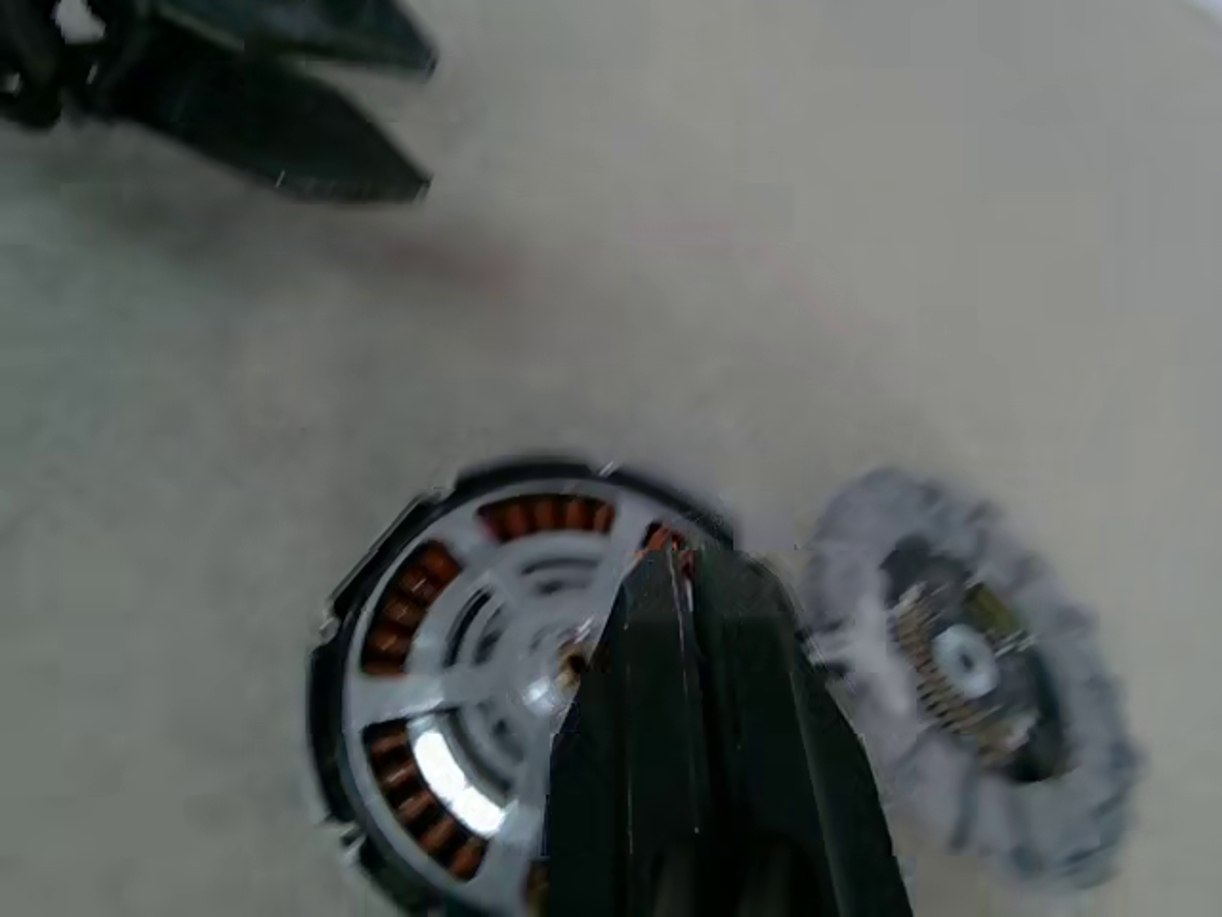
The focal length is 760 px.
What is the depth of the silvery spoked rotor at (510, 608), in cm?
13.0
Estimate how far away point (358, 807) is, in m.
0.111
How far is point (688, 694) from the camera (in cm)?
6.9
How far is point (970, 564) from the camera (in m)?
0.170
